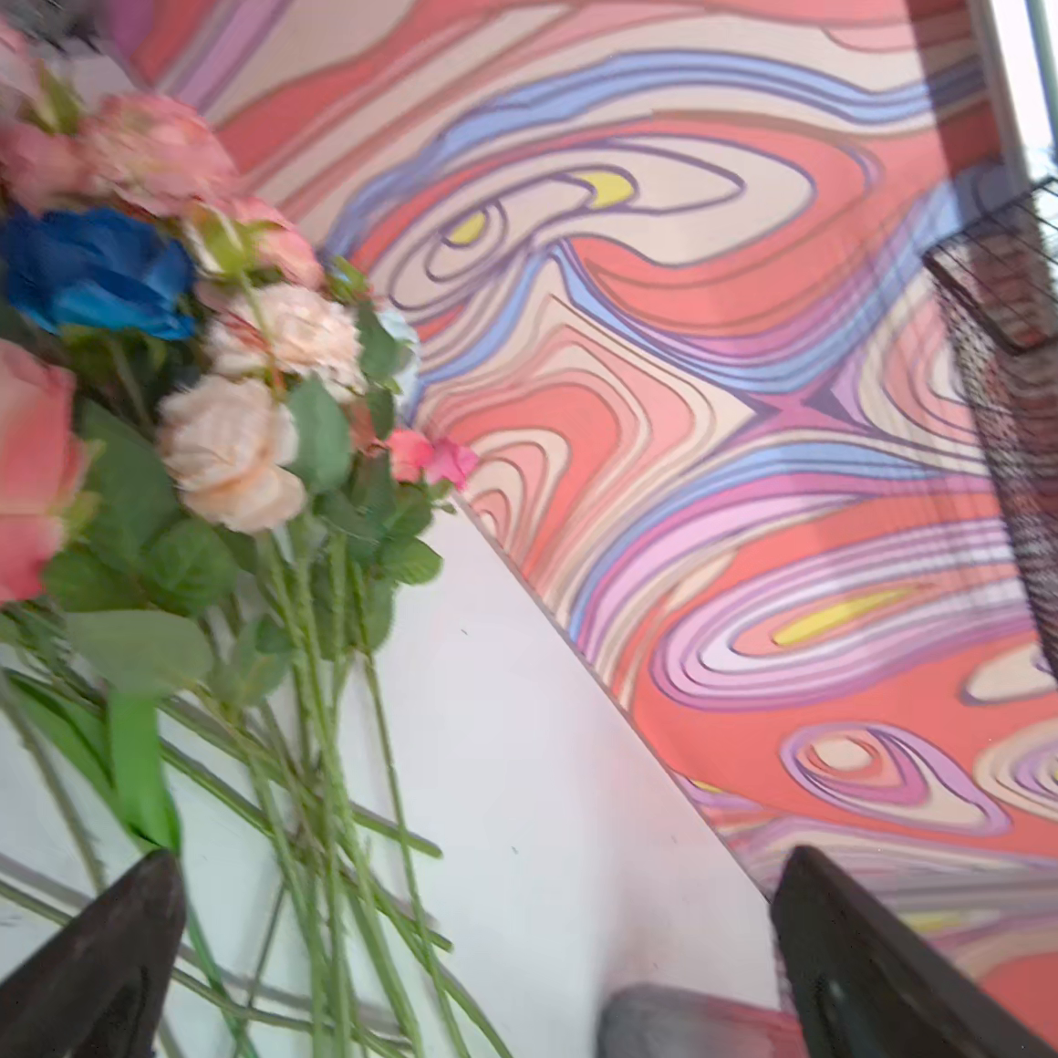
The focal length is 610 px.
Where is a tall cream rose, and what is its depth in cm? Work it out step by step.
Location: (228, 439)
Edge pixels: (177, 482), (294, 427)
Span in pixels = sqrt((294 - 177)^2 + (482 - 427)^2) = 129 px
Real span ≈ 5.3 cm
Depth = focal length * real span / span in pixels = 610 * 5.3 / 129 = 25.1 cm
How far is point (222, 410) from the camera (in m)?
0.264
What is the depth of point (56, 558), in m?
0.221
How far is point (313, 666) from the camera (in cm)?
30.4
